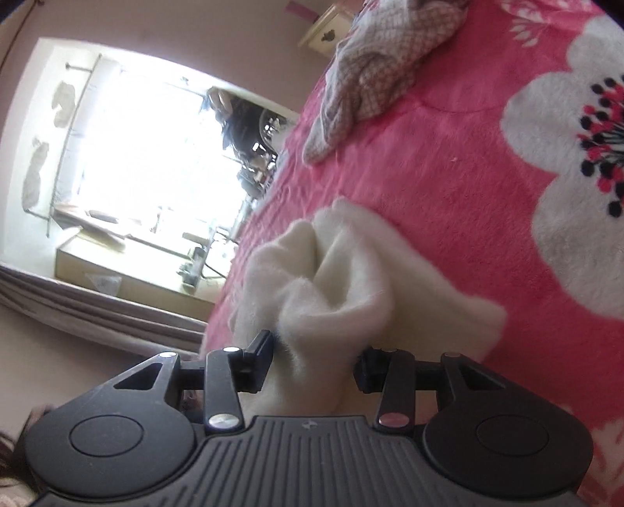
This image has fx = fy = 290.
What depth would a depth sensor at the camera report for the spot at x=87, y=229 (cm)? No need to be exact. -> 210
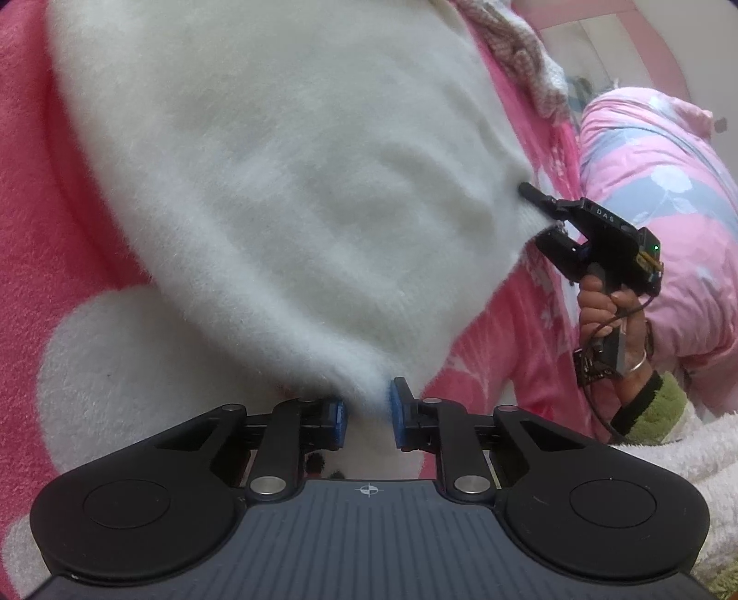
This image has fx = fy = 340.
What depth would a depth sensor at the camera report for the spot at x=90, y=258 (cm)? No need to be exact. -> 9
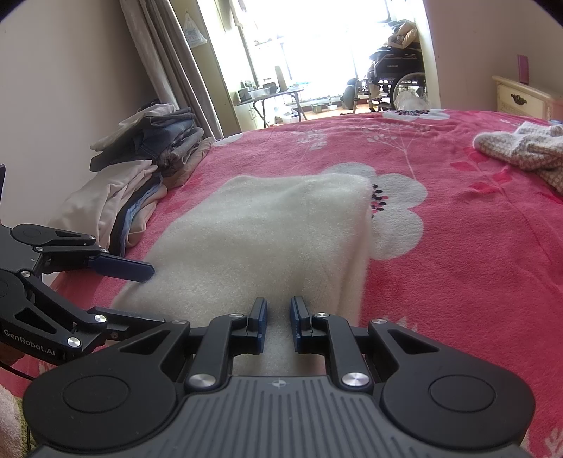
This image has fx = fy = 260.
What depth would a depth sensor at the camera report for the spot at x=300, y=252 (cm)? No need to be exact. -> 17
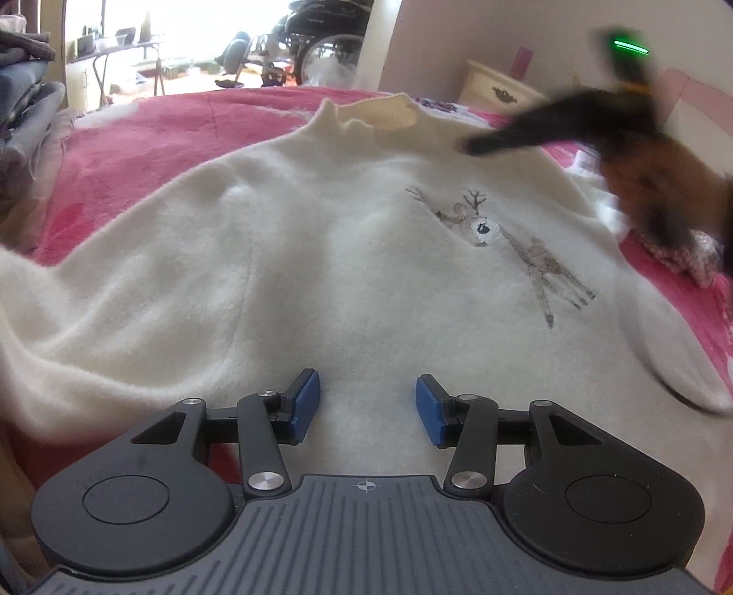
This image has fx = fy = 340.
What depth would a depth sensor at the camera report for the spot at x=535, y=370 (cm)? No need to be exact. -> 19
